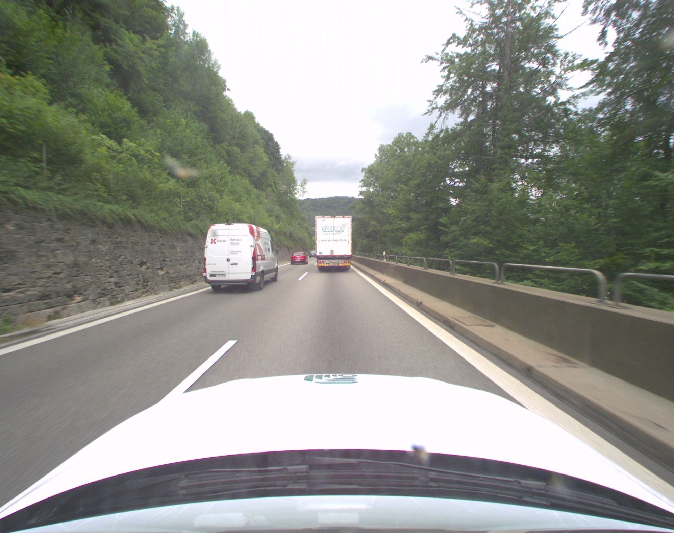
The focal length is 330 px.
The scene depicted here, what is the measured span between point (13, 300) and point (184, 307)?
3.43m

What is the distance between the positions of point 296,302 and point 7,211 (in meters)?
6.88

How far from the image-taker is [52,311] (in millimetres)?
7166

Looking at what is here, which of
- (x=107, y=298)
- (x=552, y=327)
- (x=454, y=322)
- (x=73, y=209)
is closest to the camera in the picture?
(x=552, y=327)

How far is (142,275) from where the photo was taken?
1083 centimetres

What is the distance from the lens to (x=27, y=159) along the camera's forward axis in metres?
7.41

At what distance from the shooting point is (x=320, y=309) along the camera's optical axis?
8.48m

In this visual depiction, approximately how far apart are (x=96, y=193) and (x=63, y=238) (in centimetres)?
226

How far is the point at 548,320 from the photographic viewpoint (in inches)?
186

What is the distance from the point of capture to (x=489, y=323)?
20.2 ft

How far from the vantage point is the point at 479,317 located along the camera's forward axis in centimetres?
669

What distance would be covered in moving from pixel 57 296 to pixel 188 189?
1229 centimetres

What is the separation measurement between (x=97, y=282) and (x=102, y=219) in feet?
6.64

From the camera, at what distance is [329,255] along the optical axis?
22181 millimetres

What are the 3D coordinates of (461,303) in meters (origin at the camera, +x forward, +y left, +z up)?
(7.82, -2.92, -0.85)

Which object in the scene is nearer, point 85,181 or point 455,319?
point 455,319

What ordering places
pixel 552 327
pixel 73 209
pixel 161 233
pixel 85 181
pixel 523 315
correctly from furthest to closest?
pixel 161 233 → pixel 85 181 → pixel 73 209 → pixel 523 315 → pixel 552 327

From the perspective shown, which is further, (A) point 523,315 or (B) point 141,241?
(B) point 141,241

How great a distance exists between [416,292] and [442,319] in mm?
3769

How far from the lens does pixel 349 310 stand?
8.48m

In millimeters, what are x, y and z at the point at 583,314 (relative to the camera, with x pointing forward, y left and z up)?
(4083, -2977, -561)

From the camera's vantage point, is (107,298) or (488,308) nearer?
(488,308)

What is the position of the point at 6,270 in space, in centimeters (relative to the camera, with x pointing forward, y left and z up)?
(635, 659, -8)
